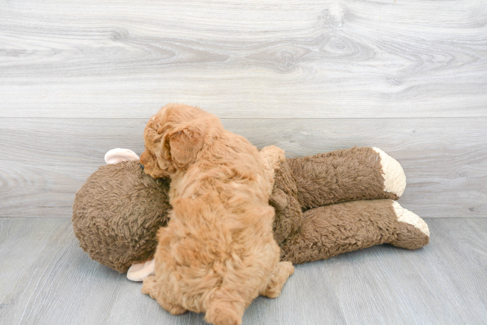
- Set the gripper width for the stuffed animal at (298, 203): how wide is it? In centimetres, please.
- 17.8 centimetres
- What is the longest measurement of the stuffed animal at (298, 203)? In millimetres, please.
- 550 millimetres
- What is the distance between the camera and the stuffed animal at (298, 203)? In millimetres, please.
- 679 millimetres
